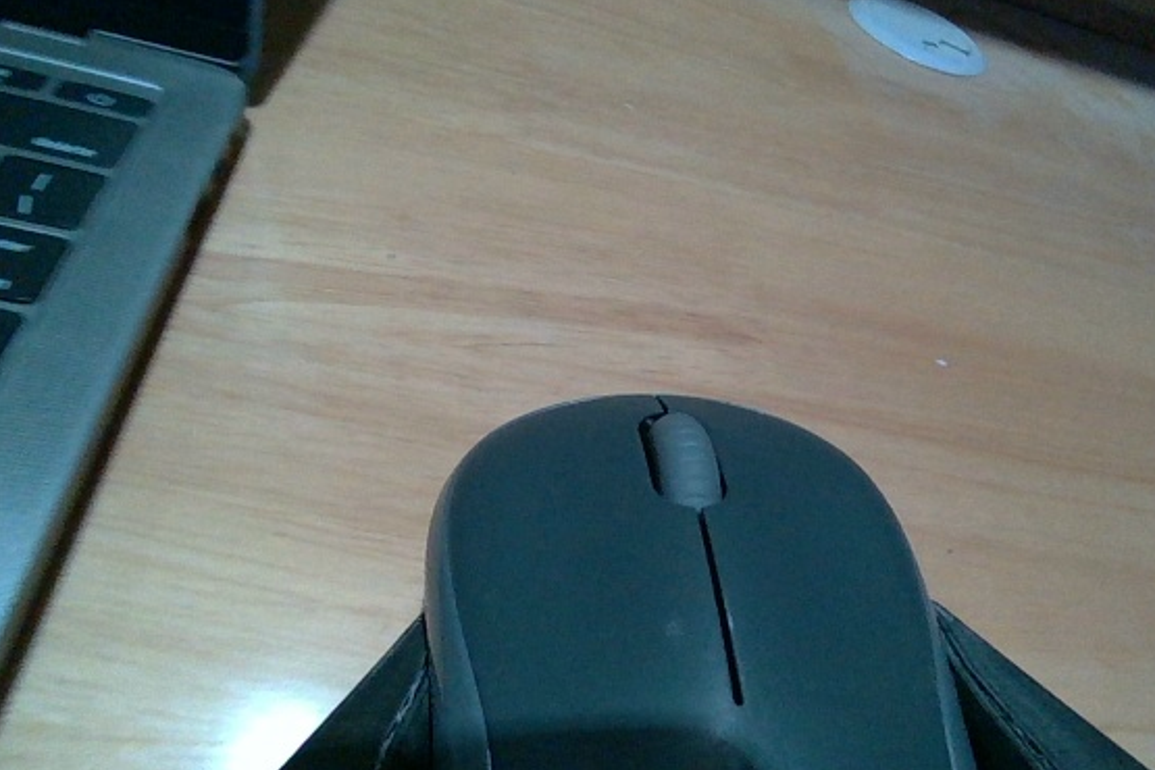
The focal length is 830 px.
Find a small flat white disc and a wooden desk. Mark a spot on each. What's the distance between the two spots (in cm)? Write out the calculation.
Small flat white disc: pixel (918, 36), depth ≈ 39.7 cm
Wooden desk: pixel (573, 215), depth ≈ 21.7 cm
Difference across the image ≈ 21.0 cm
Depth difference = 39.7 - 21.7 = 18.0 cm
Total distance = √(difference across the image² + depth difference²) = √(21.0² + 18.0²) = 27.7 cm
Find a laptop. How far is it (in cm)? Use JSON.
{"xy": [50, 254], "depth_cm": 13.8}
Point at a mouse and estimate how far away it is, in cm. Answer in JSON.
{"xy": [696, 671], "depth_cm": 7.7}
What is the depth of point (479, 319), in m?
0.179
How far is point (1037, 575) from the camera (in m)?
0.175
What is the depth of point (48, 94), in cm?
16.5
